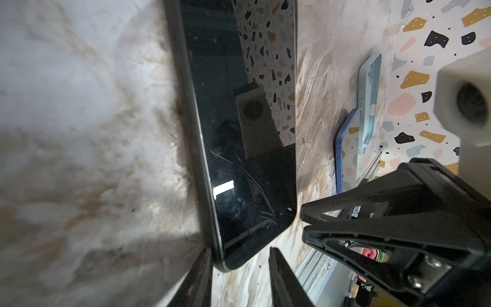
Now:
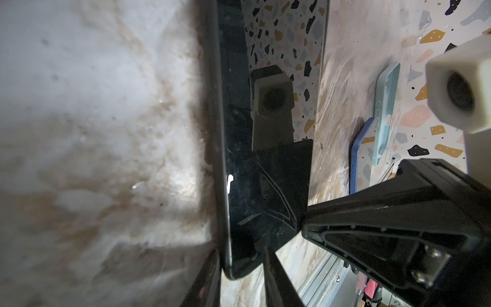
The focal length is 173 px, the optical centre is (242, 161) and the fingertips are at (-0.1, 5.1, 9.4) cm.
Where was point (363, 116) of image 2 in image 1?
[346, 107]
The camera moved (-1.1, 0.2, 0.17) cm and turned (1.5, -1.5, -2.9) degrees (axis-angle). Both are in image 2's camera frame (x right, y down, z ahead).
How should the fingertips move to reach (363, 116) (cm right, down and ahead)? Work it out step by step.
In image 1: (346, 107)
Lens distortion: small
Without the rotation = (346, 107) rotated by (-1.5, 1.5, 2.9) degrees = (354, 117)
Parallax in x = 354 - 363 = -9 px, too small to triangulate
Depth ~ 23.1 cm
Right of the camera ~ 16.2 cm
Down from the camera ~ -5.6 cm
From the fingertips = (right, down, depth) - fingertips = (16.2, -5.6, 23.1) - (-0.1, 5.1, 9.4) = (16.3, -10.7, 13.7) cm
Between the fingers? no
